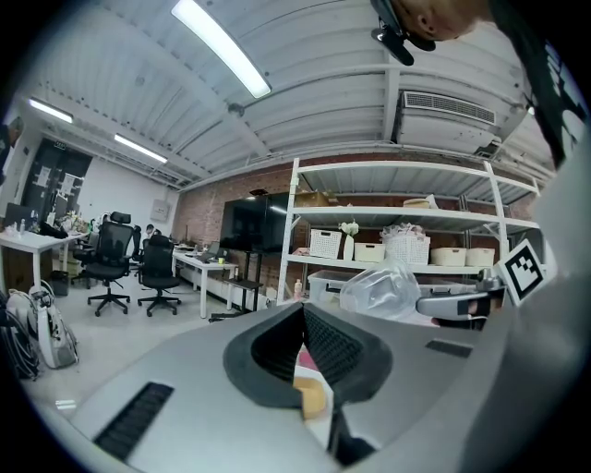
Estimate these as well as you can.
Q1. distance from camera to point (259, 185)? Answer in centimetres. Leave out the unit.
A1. 233.7

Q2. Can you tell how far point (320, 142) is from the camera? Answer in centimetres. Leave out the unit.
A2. 212.0

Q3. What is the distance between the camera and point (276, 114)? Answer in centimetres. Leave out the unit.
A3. 160.4

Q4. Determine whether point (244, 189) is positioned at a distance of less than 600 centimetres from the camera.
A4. Yep.

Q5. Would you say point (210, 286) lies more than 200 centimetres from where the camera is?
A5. Yep.

